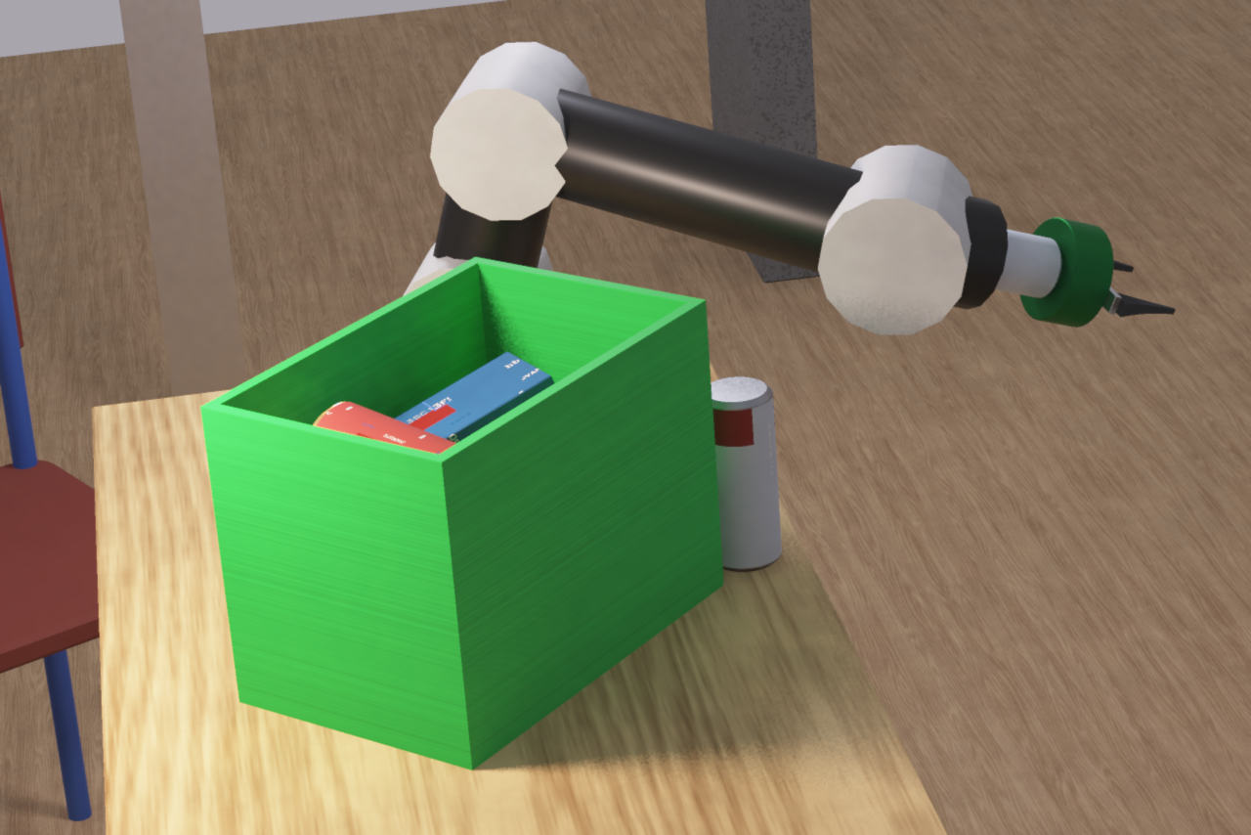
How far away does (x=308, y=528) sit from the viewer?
212.1 cm

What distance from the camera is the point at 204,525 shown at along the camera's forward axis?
2.49m

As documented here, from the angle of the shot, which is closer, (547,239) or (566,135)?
(566,135)

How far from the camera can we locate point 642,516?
223.3 centimetres

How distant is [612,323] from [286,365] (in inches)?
9.58

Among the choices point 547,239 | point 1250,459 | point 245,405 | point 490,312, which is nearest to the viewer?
point 245,405

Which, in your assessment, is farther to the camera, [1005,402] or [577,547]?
[1005,402]

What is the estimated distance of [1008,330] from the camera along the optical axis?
16.639ft

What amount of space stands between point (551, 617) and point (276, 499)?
0.652 ft

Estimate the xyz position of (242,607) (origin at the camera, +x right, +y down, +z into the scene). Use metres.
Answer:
(-0.257, 0.128, 2.187)

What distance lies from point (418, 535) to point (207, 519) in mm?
477

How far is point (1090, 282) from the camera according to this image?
8.093 feet

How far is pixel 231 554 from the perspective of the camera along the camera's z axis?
2.17m

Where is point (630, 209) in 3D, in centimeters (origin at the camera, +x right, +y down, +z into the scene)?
(0.4, -15.9, 249.9)

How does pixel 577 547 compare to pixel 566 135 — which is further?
pixel 566 135

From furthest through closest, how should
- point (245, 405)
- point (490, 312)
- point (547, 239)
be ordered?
1. point (547, 239)
2. point (490, 312)
3. point (245, 405)

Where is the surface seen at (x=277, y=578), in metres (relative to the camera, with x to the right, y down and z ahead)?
(-0.230, 0.106, 2.157)

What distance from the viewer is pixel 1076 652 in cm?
408.8

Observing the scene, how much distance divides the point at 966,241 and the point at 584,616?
43.3 centimetres

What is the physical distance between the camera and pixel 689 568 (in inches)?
90.37

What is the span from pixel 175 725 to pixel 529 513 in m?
0.29

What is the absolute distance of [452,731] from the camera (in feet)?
6.93

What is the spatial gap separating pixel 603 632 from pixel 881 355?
111.77 inches
